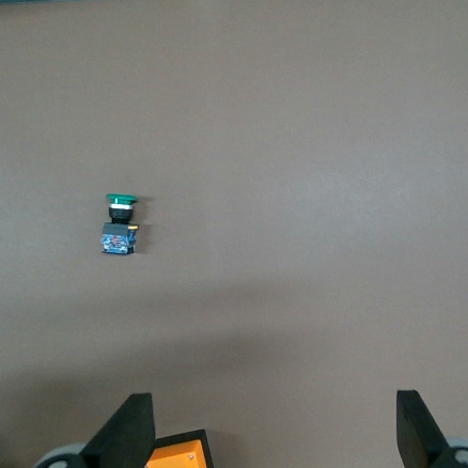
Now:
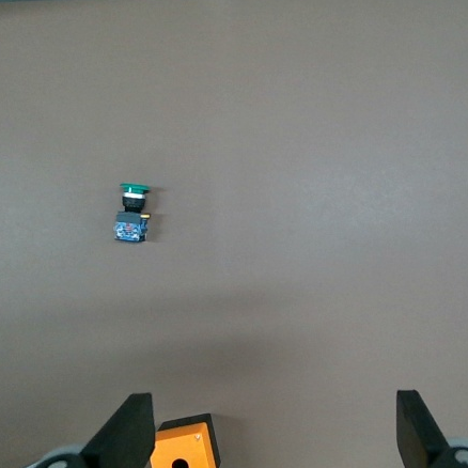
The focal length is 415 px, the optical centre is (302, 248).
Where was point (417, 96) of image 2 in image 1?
[413, 97]
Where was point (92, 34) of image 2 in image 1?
[74, 39]
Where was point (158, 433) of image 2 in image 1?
[151, 451]
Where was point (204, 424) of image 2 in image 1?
[198, 442]
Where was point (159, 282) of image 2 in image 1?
[149, 295]
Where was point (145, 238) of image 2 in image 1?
[134, 250]
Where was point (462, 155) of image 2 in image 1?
[460, 158]
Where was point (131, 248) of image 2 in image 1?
[120, 260]
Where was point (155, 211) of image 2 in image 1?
[144, 221]
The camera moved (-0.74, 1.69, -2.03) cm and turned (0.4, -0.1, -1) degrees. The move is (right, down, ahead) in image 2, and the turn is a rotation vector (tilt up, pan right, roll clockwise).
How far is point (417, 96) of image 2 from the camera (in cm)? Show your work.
Match in image 1: (413, 97)
Lens distortion: small
With the camera's turn undone = (413, 97) rotated by (-0.4, 0.1, 1) degrees = (416, 102)
Disparity in y = 102 - 96 = 6 px, too small to triangulate
Depth ≈ 58.9 cm
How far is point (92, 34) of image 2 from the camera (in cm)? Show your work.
Match in image 1: (74, 39)
Lens distortion: small
With the camera's turn undone = (74, 39) rotated by (-0.4, 0.1, 1) degrees = (79, 39)
Disparity in x = 79 - 92 = -13 px
Pixels from centre = 79 - 302 = -223 px
Depth = (focal length × move right - pixels from centre × move ahead) / disparity = (415 × (-0.74) - (-223) × (-2.03)) / (-13) = (-307.1 - 452.69) / (-13) = -759.79 / (-13) = 58.4 cm
